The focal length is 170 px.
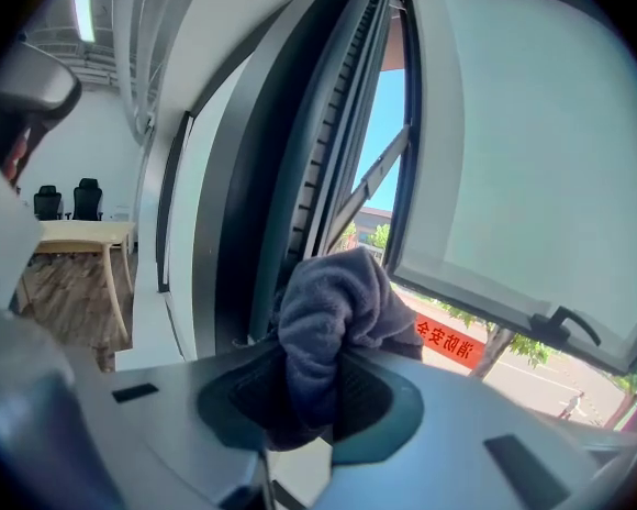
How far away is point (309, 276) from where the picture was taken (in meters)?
0.09

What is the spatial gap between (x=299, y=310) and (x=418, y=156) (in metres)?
0.34

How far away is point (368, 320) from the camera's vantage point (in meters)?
0.09

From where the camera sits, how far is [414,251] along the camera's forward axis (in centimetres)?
33.4

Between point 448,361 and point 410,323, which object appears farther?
point 448,361

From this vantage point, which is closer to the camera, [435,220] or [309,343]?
[309,343]

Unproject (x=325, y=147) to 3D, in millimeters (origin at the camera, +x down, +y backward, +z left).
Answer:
(-71, -99, -5)

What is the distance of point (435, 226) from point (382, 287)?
0.29 meters

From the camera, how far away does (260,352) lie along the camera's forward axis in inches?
2.88

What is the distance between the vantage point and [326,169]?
0.333 ft

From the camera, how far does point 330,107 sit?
0.09m

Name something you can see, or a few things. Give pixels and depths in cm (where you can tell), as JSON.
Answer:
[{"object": "black handle", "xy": [561, 330]}, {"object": "window sash", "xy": [513, 163]}, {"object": "dark grey cloth", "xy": [331, 318], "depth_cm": 8.1}]

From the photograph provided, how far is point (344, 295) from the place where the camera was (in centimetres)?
8.9

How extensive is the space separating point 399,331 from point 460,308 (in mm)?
302

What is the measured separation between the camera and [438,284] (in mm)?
310

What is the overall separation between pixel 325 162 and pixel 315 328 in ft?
0.33

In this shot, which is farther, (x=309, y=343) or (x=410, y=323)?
(x=410, y=323)

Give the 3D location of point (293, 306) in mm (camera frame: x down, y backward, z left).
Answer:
(28, -87, 13)
